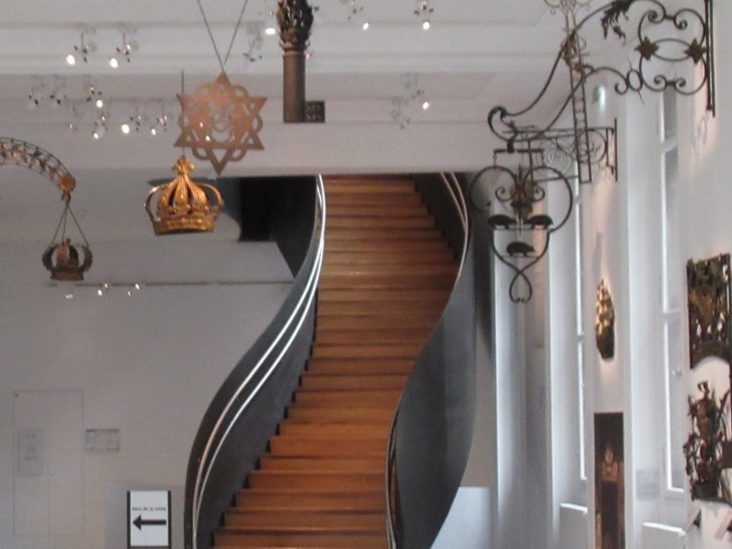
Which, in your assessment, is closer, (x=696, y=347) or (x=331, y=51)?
(x=696, y=347)

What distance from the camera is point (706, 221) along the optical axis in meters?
9.23

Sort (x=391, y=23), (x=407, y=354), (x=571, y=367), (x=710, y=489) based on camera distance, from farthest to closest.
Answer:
(x=407, y=354), (x=571, y=367), (x=391, y=23), (x=710, y=489)

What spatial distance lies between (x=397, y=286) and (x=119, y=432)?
15.1ft

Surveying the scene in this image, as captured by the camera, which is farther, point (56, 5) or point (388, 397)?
point (388, 397)

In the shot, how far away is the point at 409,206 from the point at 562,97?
547 cm

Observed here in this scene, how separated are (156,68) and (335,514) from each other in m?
4.25

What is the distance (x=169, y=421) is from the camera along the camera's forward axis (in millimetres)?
19430

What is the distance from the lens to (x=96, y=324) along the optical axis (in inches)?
769

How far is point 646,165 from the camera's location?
10870 millimetres

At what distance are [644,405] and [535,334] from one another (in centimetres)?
356

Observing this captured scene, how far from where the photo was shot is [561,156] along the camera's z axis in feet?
41.3

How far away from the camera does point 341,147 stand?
13647 millimetres

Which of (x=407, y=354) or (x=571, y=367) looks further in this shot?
(x=407, y=354)

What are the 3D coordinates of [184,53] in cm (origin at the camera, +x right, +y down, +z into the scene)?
(-133, -162, 1130)

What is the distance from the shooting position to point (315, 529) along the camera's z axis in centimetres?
1296

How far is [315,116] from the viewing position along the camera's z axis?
13249mm

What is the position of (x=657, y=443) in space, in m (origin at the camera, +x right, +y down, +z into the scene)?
(1.96, 1.14, 10.66)

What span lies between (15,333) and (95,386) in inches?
48.3

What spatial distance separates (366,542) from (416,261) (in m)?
5.07

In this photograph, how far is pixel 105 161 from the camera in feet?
43.9

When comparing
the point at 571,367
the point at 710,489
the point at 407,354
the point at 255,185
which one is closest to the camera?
the point at 710,489

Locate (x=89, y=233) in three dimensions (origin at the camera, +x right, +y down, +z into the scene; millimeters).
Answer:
(-3436, -520, 19116)
